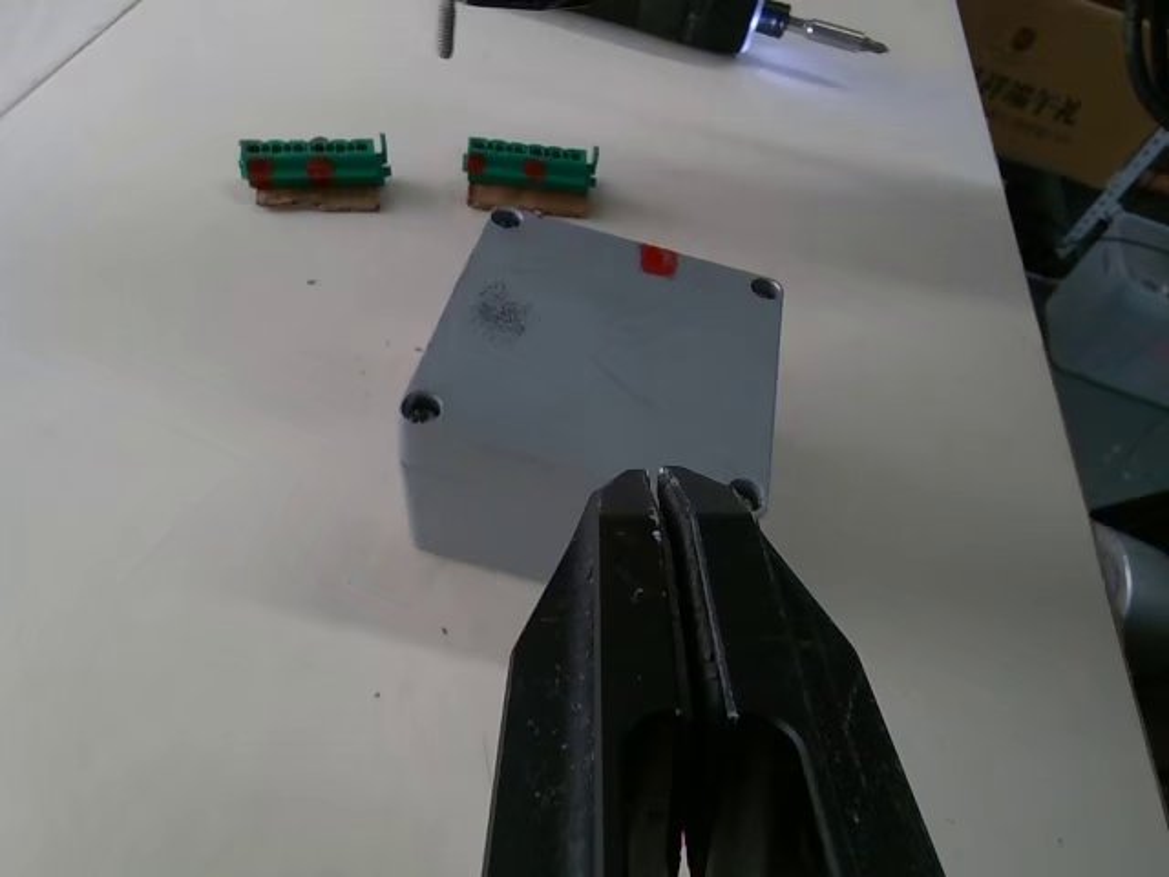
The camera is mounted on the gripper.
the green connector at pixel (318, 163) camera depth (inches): 9.7
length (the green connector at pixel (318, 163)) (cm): 4.8
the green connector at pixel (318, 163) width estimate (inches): 0.6
